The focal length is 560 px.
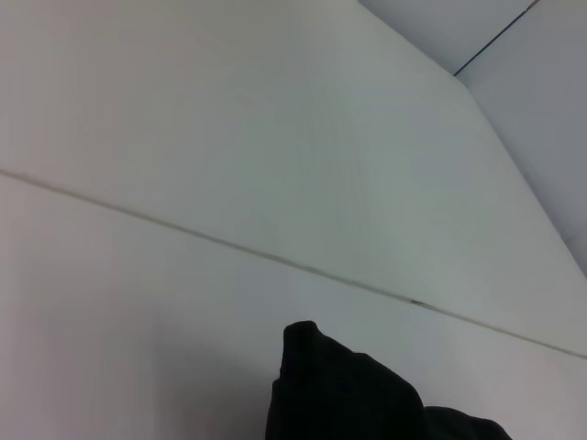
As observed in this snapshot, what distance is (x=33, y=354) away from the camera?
0.677 ft

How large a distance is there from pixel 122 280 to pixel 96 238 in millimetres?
23

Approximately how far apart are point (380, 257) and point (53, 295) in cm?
25.7

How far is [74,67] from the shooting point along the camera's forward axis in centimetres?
31.9

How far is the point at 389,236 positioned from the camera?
0.455 m

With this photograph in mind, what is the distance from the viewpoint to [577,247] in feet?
2.678

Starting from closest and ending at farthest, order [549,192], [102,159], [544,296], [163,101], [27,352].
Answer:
1. [27,352]
2. [102,159]
3. [163,101]
4. [544,296]
5. [549,192]

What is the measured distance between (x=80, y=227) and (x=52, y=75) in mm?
100

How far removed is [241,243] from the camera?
0.324m

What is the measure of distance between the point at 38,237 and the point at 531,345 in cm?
44.0

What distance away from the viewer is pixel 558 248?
2.522 ft

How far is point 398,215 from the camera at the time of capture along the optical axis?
49.1 centimetres

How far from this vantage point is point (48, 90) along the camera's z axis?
0.294m

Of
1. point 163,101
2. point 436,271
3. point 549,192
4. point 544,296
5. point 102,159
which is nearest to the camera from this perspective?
point 102,159

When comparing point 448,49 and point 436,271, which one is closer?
point 436,271

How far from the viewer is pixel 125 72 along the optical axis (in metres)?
0.347

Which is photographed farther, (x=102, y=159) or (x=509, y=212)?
(x=509, y=212)

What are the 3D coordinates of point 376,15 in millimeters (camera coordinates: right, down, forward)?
(144, -337, 908)

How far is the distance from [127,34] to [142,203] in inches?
5.78

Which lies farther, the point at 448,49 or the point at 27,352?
the point at 448,49

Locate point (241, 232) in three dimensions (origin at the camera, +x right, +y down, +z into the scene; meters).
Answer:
(-0.027, 0.005, 0.329)

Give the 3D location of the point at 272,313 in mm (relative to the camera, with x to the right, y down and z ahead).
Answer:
(-8, 49, 306)

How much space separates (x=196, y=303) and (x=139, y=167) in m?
0.085
